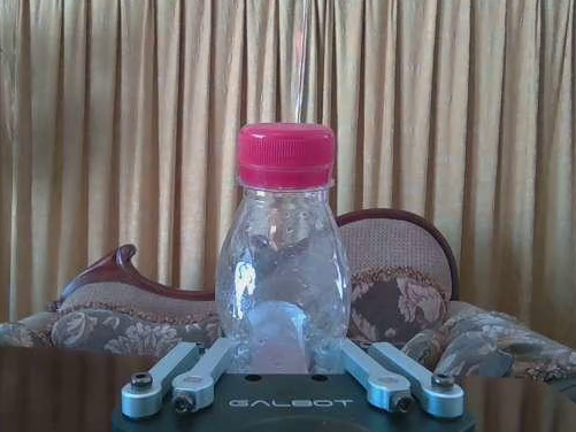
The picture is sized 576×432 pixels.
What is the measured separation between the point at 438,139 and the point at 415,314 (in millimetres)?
1213

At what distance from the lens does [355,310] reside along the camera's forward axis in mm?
1561

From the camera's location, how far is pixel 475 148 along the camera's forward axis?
2416 millimetres

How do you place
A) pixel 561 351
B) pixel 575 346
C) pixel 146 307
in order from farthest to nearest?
pixel 575 346, pixel 146 307, pixel 561 351

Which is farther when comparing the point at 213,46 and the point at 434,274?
the point at 213,46

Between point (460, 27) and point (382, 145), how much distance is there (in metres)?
0.725

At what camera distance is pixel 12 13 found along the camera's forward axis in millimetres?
2416

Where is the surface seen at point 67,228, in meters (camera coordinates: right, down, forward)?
(-1.253, 0.068, 2.457)

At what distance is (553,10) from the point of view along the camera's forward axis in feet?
7.994

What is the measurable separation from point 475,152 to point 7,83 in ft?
8.449

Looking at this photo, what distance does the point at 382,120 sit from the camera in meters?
2.428

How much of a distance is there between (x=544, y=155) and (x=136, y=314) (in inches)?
84.61

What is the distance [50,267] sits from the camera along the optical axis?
2.453 metres

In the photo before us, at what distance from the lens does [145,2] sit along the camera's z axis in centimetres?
241.8

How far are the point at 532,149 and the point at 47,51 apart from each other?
2648mm

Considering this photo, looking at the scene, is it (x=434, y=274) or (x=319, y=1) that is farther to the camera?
(x=319, y=1)

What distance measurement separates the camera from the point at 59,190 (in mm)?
2439

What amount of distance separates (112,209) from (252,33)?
1.221 m

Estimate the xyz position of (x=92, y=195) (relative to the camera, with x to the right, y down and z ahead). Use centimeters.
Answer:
(-108.7, -11.3, 242.7)

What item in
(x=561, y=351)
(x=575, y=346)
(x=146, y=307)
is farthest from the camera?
(x=575, y=346)

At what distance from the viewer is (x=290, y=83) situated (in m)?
2.404

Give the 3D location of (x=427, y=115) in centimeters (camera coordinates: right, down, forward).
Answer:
(72.1, -52.4, 242.3)
